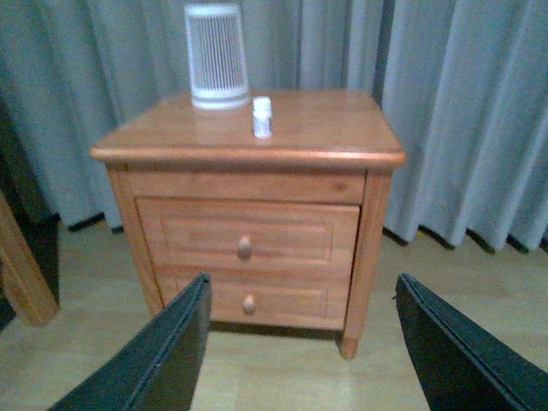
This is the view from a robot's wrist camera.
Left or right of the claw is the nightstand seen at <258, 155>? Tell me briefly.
Left for the nightstand seen at <258, 155>.
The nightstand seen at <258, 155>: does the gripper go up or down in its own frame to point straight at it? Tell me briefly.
Move down.
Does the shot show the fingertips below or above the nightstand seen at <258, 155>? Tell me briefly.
In the shot, the fingertips are below the nightstand seen at <258, 155>.
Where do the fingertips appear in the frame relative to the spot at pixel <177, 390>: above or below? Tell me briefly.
The fingertips appear above the spot at pixel <177, 390> in the frame.
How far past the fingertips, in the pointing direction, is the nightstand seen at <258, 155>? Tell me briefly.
Around 39.9 cm forward.
